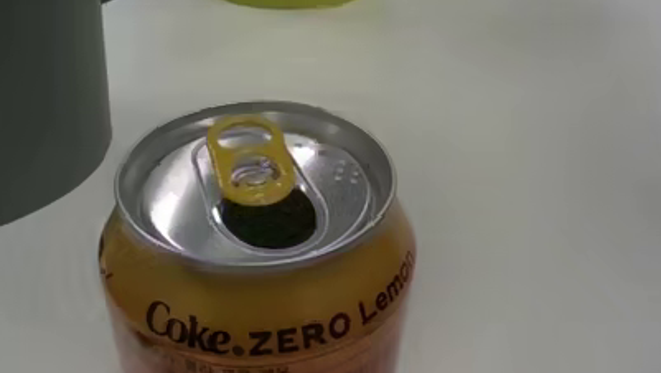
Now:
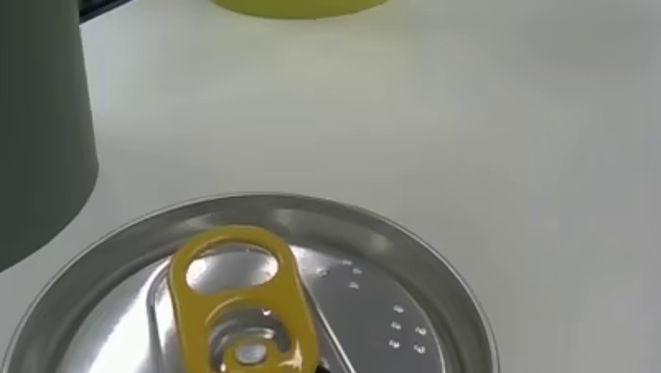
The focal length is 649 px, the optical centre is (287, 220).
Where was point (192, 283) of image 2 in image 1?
[221, 143]
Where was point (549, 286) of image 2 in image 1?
[489, 228]
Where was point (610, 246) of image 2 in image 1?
[542, 199]
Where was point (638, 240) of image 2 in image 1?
[566, 194]
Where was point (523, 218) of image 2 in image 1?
[472, 176]
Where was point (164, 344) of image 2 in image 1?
[203, 177]
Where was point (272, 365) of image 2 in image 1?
[269, 185]
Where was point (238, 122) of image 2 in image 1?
[232, 96]
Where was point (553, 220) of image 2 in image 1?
[497, 178]
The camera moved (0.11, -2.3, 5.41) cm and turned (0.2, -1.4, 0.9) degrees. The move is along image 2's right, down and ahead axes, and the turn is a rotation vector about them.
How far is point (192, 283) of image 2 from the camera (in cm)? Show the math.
In image 1: (221, 143)
Lens distortion: small
With the camera's turn undone = (221, 143) rotated by (-0.2, 1.4, -0.9) degrees = (236, 146)
Disparity in y = 146 - 283 = -137 px
Pixels from centre = 146 - 220 = -74 px
Depth = (focal length * move down - pixels from centre * move ahead) / disparity = (649 * (-2.3) - (-74) * 5.41) / (-137) = (-1492.7 - (-400.34)) / (-137) = -1092.36 / (-137) = 8.0 cm
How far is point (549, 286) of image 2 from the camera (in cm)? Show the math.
In image 1: (489, 228)
Lens distortion: small
With the camera's turn undone = (489, 228) rotated by (-0.2, 1.4, -0.9) degrees = (507, 227)
Disparity in y = 227 - 286 = -59 px
Pixels from centre = 227 - 220 = 7 px
Depth = (focal length * move down - pixels from centre * move ahead) / disparity = (649 * (-2.3) - 7 * 5.41) / (-59) = (-1492.7 - 37.87) / (-59) = -1530.57 / (-59) = 25.9 cm
